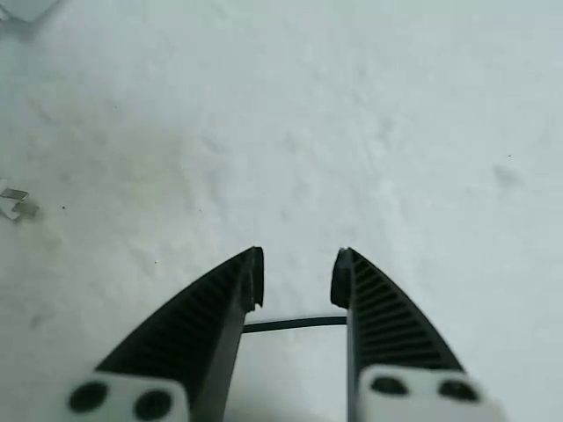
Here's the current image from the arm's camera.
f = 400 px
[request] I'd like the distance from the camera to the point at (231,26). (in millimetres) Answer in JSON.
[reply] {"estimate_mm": 215}
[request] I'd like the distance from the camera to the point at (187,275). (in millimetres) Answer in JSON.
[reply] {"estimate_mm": 255}
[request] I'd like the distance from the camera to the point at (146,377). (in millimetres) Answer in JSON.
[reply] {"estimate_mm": 79}
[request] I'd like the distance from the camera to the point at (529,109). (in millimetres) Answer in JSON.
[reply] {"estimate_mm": 209}
